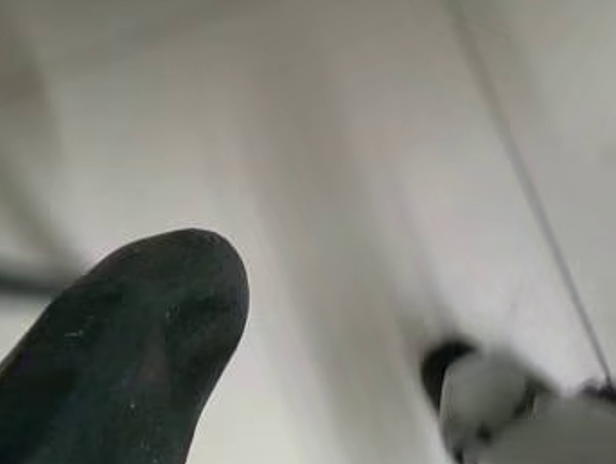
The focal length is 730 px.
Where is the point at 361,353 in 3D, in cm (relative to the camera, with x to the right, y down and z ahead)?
(4.7, 10.4, 63.4)

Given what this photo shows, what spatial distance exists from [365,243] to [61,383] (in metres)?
0.587

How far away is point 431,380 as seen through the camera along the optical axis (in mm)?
620

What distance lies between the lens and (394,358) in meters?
0.630

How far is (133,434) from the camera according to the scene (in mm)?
69

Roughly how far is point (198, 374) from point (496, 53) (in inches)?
25.16

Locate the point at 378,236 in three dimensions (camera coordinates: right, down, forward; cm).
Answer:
(6.2, 0.4, 64.8)

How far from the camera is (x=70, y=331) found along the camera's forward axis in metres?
0.072

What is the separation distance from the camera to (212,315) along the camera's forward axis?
0.094m

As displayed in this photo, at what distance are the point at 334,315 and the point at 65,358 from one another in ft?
1.895

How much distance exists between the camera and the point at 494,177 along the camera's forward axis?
0.647 m

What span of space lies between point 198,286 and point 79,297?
0.048 ft

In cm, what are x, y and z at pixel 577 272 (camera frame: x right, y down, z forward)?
(23.6, 3.6, 62.5)

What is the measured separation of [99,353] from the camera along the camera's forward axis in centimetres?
6.8

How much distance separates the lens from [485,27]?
682 mm

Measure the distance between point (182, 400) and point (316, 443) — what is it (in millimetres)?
565

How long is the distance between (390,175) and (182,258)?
57.6 cm

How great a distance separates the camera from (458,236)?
0.641 metres
